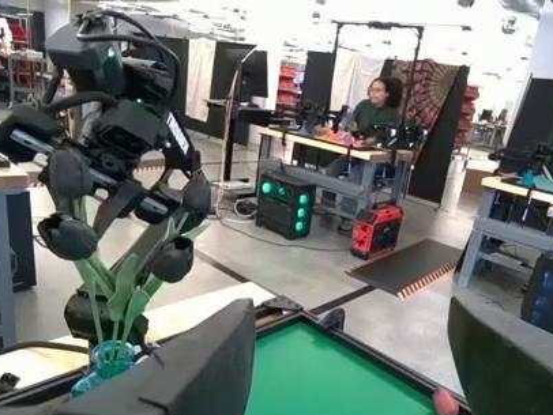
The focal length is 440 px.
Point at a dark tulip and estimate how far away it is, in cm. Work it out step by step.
Location: (70, 238)
Edge pixels: (57, 256), (76, 219)
Size in pixels = sqrt((76 - 57)^2 + (256 - 219)^2) = 42 px
Physical size ≈ 4.0 cm
Depth = focal length * physical size / size in pixels = 440 * 4.0 / 42 = 41.9 cm
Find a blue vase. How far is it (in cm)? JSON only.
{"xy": [112, 353], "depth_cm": 50.5}
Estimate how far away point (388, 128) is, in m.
3.806
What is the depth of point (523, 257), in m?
3.222
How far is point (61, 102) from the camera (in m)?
0.435
